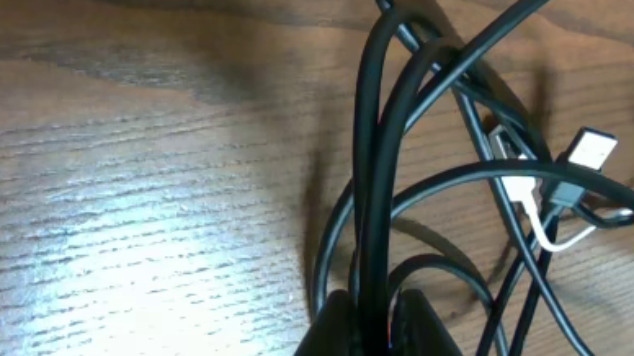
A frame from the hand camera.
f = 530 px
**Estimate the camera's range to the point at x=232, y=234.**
15.4 centimetres

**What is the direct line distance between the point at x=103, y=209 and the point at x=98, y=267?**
1.5 centimetres

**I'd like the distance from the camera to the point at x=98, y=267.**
14.2 centimetres

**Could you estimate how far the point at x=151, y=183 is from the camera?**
14.0 centimetres

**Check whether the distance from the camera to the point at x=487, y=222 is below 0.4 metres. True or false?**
True

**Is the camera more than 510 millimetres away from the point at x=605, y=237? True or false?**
False

